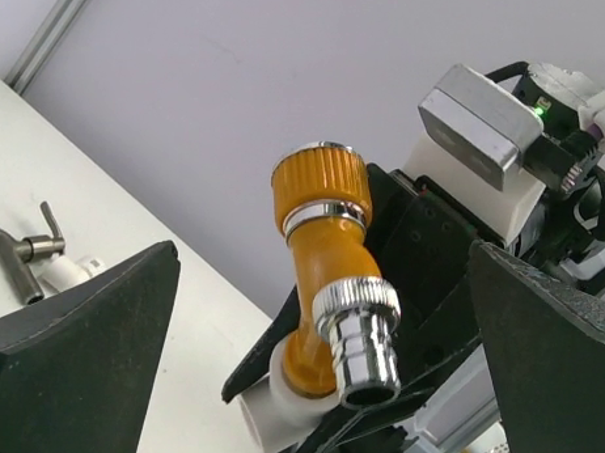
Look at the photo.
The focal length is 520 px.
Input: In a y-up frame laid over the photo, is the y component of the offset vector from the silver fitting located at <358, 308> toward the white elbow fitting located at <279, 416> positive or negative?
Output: negative
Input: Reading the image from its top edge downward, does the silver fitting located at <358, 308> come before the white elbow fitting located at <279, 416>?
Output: yes
